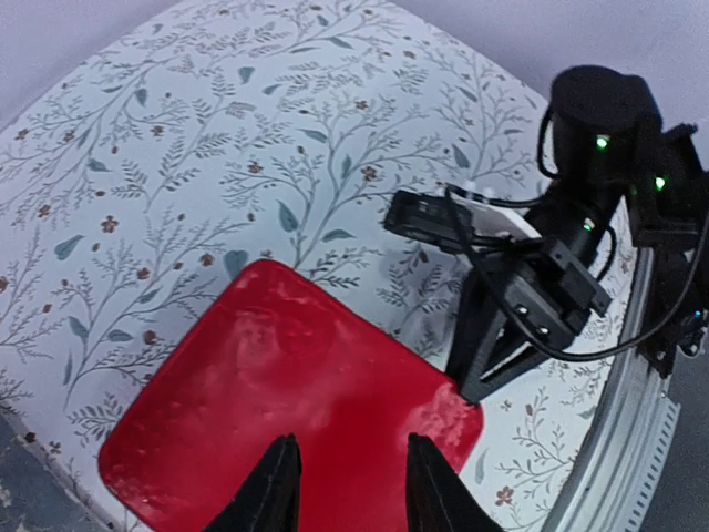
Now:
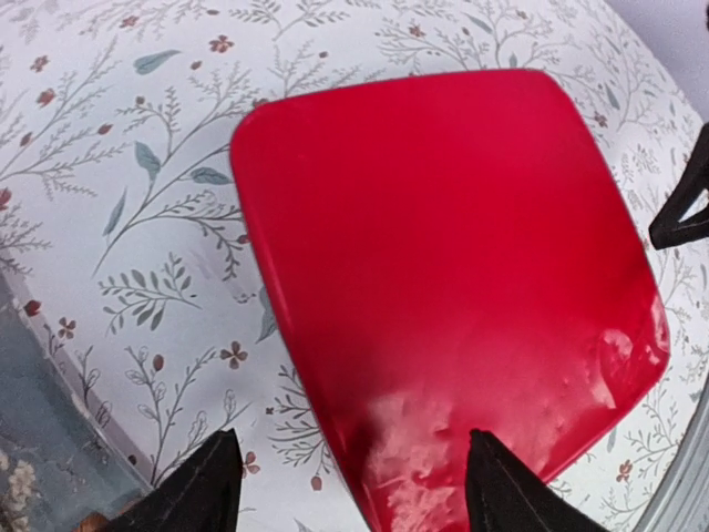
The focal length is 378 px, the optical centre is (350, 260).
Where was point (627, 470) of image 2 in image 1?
[508, 494]
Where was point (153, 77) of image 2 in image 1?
[69, 261]
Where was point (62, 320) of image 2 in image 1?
[51, 443]
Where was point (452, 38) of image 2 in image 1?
[287, 162]
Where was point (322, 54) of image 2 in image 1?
[181, 217]
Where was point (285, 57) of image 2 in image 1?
[154, 226]
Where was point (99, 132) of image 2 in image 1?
[44, 311]
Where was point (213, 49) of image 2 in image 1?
[104, 230]
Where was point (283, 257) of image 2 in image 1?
[147, 406]
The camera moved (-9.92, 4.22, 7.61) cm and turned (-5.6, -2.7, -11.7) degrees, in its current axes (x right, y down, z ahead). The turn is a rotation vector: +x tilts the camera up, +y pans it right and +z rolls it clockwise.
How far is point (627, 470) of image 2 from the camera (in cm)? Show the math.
Same point in image 1: (508, 494)
Lens distortion: too large to triangulate
Estimated depth ≈ 19.8 cm
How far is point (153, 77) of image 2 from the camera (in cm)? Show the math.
Same point in image 1: (69, 261)
Lens distortion: too large to triangulate
Estimated depth ≈ 19.6 cm
